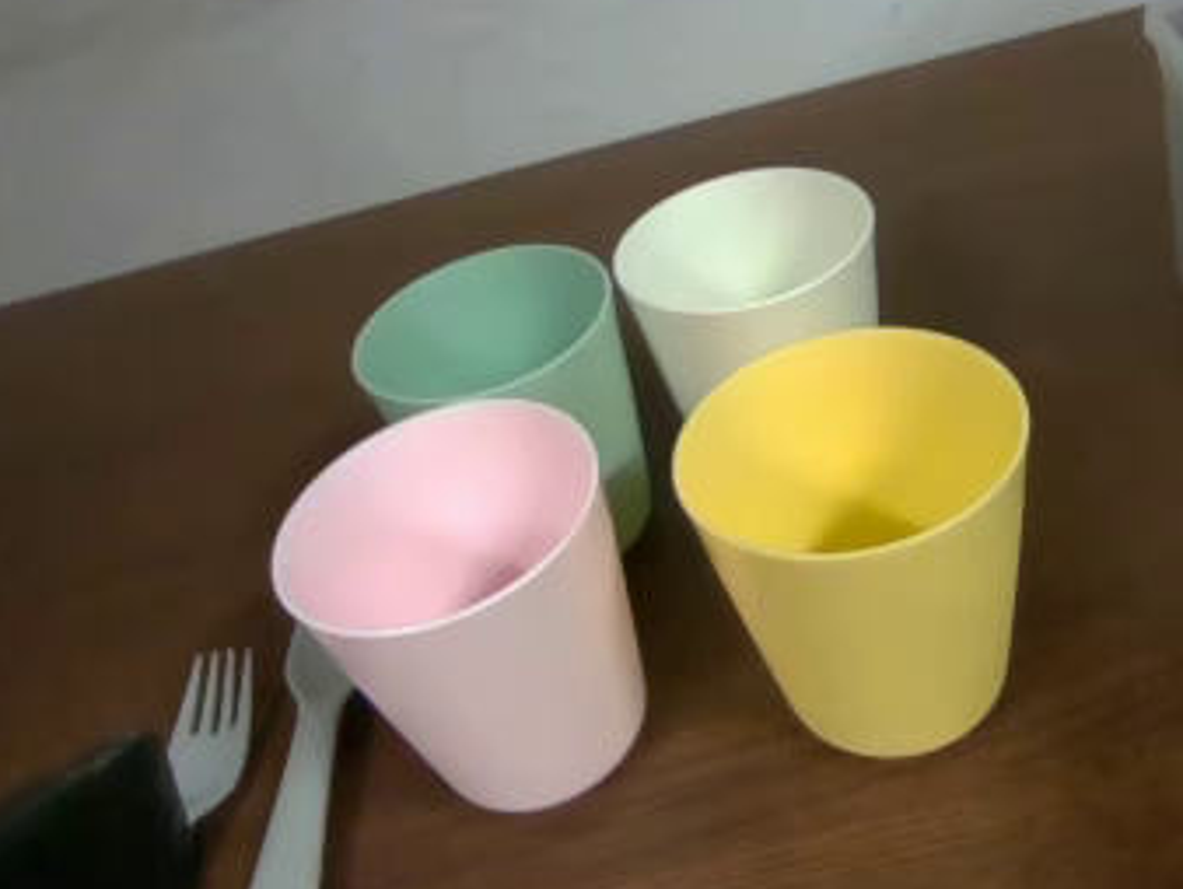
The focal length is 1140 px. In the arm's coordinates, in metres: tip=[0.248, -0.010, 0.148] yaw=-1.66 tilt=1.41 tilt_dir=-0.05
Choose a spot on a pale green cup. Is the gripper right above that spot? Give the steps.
Pale green cup: at (502, 330)
Spot straight below the gripper: below the picture
Error right in the picture ≈ -0.102 m
Error up in the picture ≈ 0.250 m
Picture right, in the arm's axes = (cos(yaw), sin(yaw)) = (cos(-1.66), sin(-1.66)) = (-0.089, -0.996)
Picture up, in the arm's axes = (-sin(yaw), cos(yaw)) = (0.996, -0.089)
Move = error right × picture right + error up × picture up = -0.102 × (-0.089, -0.996) + 0.250 × (0.996, -0.089) = (0.258, 0.079) m
Target = tip + move = (0.248, -0.010) + (0.258, 0.079) = (0.506, 0.069) m
Length of the move = √(0.258² + 0.079²) = 0.270 m
Lined up (within 0.02 m)? 0.270 ≥ 0.02, so no
